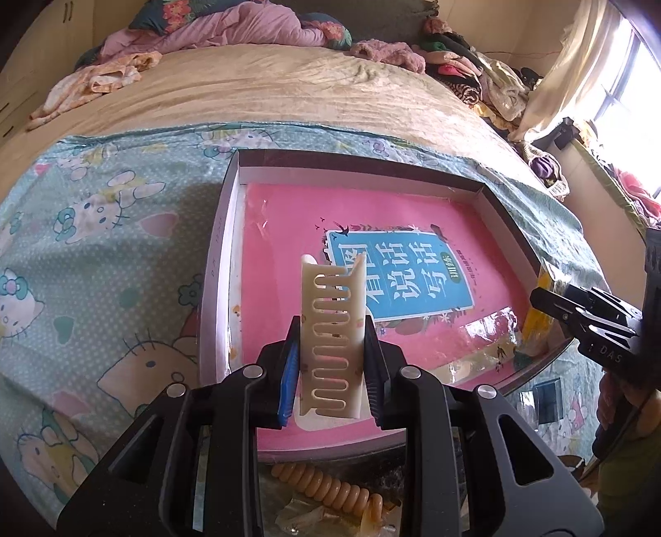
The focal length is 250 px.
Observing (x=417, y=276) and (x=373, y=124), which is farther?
(x=373, y=124)

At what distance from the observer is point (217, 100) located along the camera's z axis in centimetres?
34.2

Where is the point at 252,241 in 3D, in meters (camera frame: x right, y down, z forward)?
(-0.060, -0.017, 0.190)

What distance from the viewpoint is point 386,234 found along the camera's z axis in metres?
0.224

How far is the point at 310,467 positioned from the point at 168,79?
78.0 centimetres

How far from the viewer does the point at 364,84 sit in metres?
0.574

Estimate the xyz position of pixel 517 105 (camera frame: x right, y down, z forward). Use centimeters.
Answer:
(121.7, -102.2, 106.9)

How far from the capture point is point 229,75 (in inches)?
17.90

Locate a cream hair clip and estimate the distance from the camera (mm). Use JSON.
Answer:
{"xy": [332, 330], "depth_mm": 100}

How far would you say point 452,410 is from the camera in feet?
0.204

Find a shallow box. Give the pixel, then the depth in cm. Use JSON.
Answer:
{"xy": [215, 264], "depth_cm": 13.8}

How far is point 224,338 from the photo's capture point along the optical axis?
0.433ft

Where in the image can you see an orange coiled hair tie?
(330, 487)

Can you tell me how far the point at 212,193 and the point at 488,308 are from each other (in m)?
0.272

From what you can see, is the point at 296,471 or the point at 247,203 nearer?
the point at 296,471

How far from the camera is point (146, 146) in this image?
235mm

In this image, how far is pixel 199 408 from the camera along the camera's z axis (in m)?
0.062

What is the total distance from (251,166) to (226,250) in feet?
0.306

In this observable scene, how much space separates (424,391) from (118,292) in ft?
0.643
